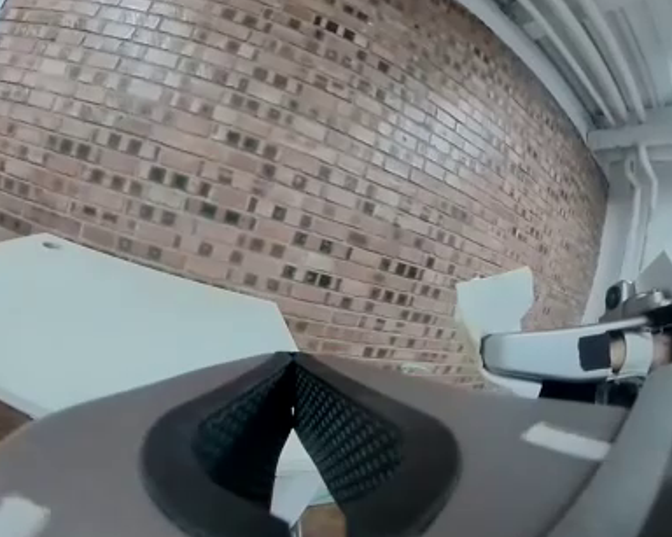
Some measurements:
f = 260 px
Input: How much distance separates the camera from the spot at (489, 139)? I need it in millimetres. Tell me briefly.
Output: The range from the camera to the spot at (489, 139) is 1140 mm.
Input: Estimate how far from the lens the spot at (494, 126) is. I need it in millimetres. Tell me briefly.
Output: The estimated depth of the spot at (494, 126) from the camera is 1144 mm.
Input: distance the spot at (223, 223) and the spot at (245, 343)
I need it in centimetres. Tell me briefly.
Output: Taking depth into account, the spot at (223, 223) and the spot at (245, 343) are 39.8 cm apart.
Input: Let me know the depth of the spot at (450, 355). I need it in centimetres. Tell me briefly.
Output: The spot at (450, 355) appears at a camera distance of 132.8 cm.
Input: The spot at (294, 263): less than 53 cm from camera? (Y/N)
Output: N
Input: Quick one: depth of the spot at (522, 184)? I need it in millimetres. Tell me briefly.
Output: Along the camera's viewing axis, the spot at (522, 184) is 1317 mm out.
